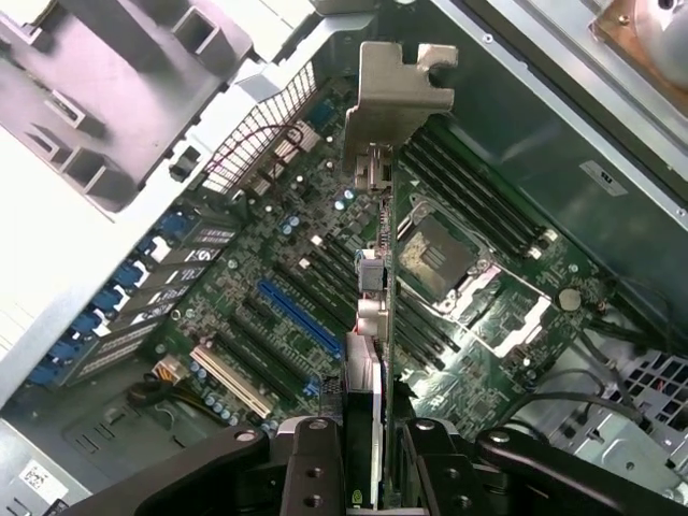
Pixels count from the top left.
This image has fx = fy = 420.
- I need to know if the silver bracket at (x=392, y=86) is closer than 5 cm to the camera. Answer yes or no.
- no
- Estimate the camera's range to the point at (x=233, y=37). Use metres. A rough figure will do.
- 0.38 m
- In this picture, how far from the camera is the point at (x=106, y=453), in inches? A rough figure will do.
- 10 in
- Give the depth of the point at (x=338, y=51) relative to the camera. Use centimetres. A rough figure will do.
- 27 cm
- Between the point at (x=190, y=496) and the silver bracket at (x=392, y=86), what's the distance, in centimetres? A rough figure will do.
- 10 cm
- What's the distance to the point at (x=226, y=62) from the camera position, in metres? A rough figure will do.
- 0.38 m
